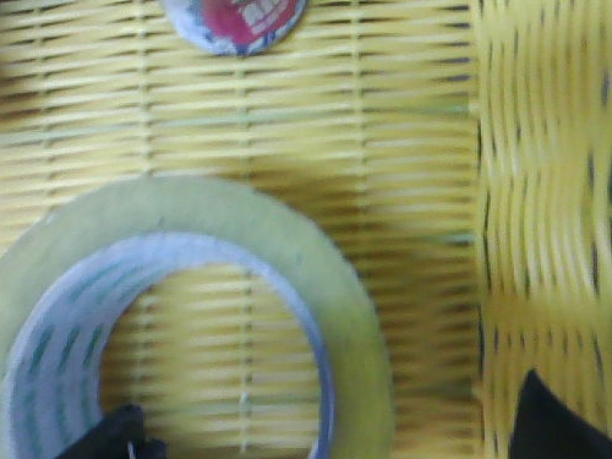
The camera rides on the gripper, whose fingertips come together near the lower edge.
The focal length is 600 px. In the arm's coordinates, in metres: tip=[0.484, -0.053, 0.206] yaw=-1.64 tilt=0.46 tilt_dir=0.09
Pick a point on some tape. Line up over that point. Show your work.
Tape: pixel (22, 376)
Spot straight below the gripper: (345, 423)
Gap right in the picture ≈ -0.080 m
Gap up in the picture ≈ 0.012 m
Picture right, in the arm's axes = (cos(yaw), sin(yaw)) = (cos(-1.64), sin(-1.64)) = (-0.069, -0.998)
Picture up, in the arm's axes = (-sin(yaw), cos(yaw)) = (0.998, -0.069)
Move = gap right × picture right + gap up × picture up = -0.080 × (-0.069, -0.998) + 0.012 × (0.998, -0.069) = (0.017, 0.079) m
Goal = tip + move = (0.484, -0.053) + (0.017, 0.079) = (0.501, 0.026) m
Length of the move = √(0.017² + 0.079²) = 0.081 m
Lined up before moving (within 0.02 m)? 0.081 ≥ 0.02, so no
